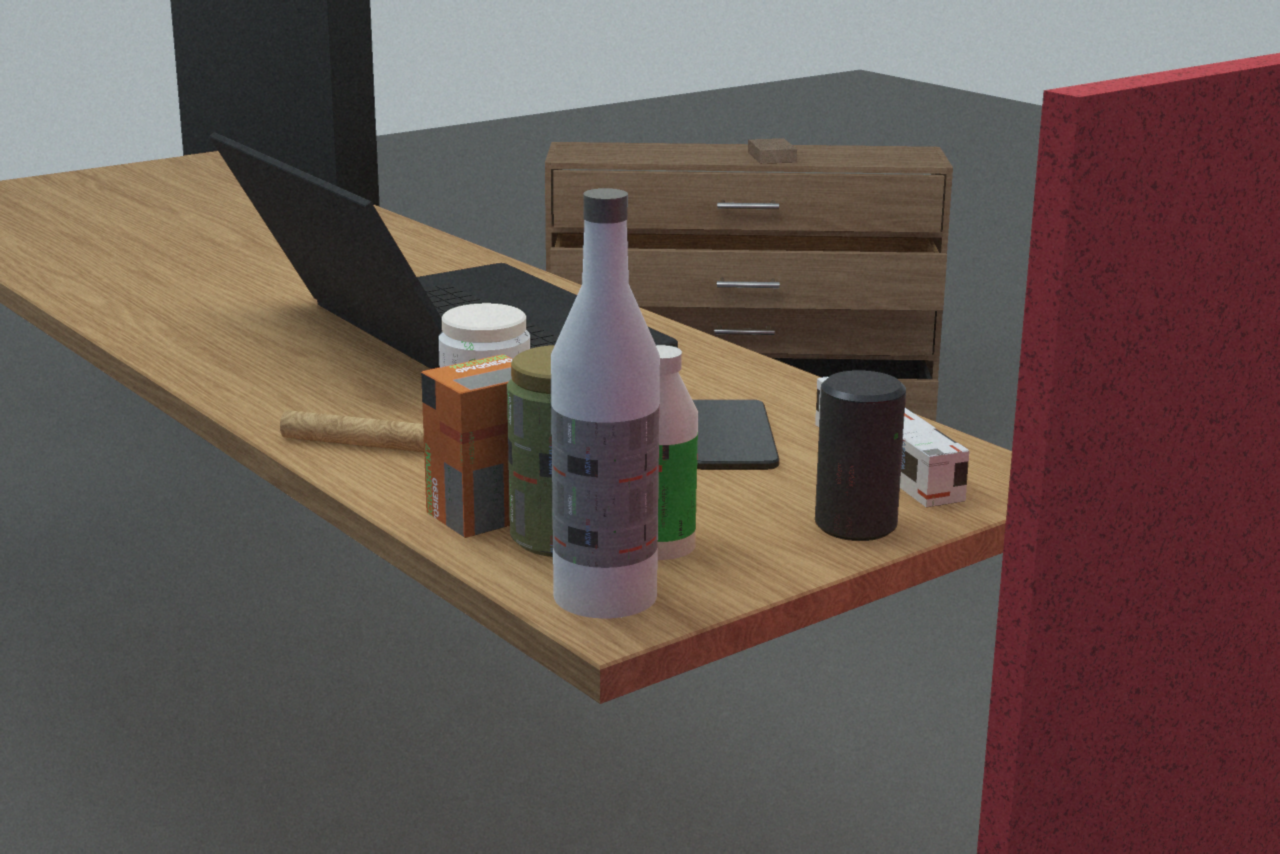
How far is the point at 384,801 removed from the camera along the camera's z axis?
237.0 cm

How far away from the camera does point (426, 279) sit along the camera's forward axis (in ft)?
6.724

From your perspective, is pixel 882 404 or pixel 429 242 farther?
pixel 429 242

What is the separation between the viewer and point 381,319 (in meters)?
1.821

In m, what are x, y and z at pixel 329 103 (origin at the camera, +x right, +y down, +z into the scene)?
(-0.575, -0.599, 3.332)

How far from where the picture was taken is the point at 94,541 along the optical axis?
3128 mm

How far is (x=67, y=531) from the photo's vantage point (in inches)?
124.66

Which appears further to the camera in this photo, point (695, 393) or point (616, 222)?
point (695, 393)

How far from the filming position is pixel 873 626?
285.0cm

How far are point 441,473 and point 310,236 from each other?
48.8 centimetres

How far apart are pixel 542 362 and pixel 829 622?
1591 mm

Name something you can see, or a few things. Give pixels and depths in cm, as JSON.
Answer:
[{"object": "can", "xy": [859, 455], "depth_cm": 138.6}, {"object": "phone", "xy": [735, 435], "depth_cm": 160.7}]

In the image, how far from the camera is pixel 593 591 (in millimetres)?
1281

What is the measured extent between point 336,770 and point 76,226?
0.798 m

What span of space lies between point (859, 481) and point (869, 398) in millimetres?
68

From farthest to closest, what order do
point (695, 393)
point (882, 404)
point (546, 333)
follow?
point (546, 333), point (695, 393), point (882, 404)

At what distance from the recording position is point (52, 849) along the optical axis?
2.262 meters

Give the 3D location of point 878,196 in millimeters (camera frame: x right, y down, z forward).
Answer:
(428, -413, 3228)
